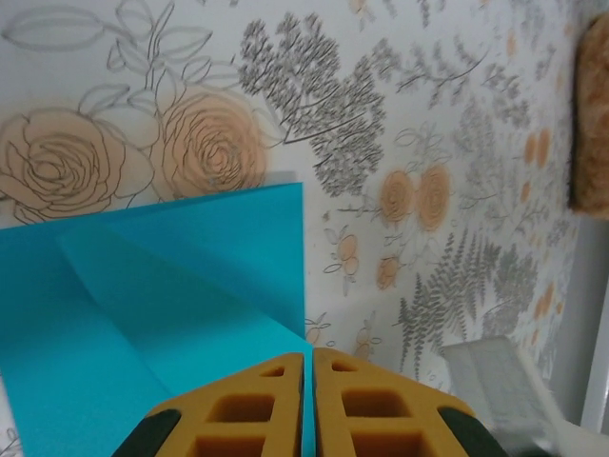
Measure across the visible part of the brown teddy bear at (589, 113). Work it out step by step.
Real span ≈ 20.9 cm
Edges: (589, 26), (589, 214)
Span in pixels = 214 − 26 = 188 px
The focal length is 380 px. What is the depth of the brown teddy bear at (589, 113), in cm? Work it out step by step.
Depth = focal length × real span ÷ span in pixels = 380 × 20.9 ÷ 188 = 42.2 cm
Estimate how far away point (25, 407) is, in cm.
9.0
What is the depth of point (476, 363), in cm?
12.8
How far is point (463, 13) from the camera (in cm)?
21.2
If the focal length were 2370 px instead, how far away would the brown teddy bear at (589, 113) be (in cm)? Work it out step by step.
Depth = focal length × real span ÷ span in pixels = 2370 × 20.9 ÷ 188 = 263.5 cm
